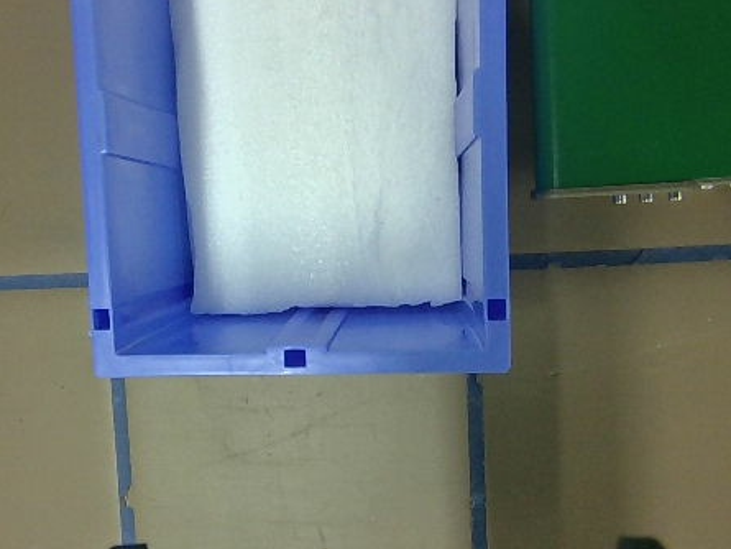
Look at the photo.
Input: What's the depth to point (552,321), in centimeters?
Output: 49.3
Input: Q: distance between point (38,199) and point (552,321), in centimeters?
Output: 34.8
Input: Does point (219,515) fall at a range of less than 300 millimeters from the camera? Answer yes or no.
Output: no
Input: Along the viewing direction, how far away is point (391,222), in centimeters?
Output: 45.7
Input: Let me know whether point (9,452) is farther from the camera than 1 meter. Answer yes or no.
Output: no
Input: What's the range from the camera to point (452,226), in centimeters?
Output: 45.6
